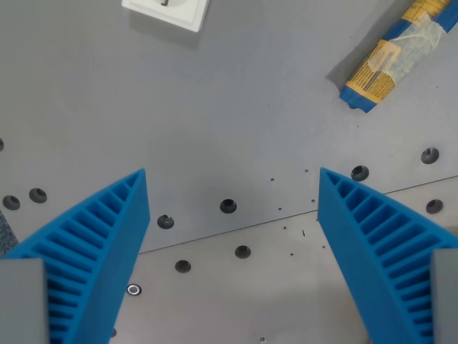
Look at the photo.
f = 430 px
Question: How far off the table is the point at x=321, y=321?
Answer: It's 0 centimetres up.

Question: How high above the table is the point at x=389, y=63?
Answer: It's 3 centimetres up.

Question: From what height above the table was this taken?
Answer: It's 40 centimetres up.

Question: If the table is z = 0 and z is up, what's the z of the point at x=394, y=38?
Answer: Its height is 2 centimetres.

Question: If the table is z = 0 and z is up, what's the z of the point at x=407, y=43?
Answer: Its height is 3 centimetres.

